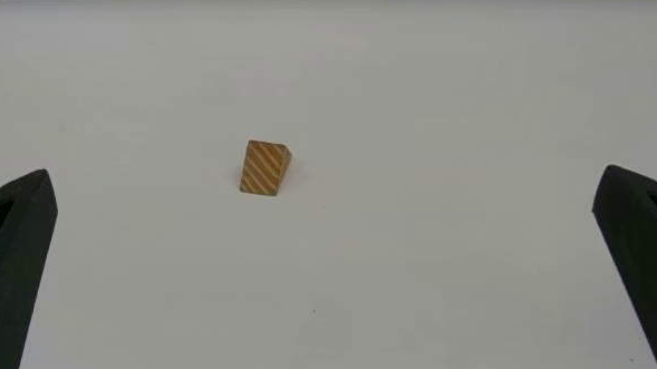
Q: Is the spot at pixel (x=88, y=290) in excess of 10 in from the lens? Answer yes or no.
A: Yes
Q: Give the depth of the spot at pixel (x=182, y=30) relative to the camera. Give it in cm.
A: Approx. 65.9 cm
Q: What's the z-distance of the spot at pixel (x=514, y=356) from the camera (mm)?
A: Approx. 365 mm
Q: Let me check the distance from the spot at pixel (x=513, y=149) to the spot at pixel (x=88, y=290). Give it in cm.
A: Approx. 30.3 cm
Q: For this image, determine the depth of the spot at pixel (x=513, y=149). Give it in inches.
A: Approx. 20.3 in
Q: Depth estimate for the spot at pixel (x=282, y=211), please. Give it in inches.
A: Approx. 17.7 in
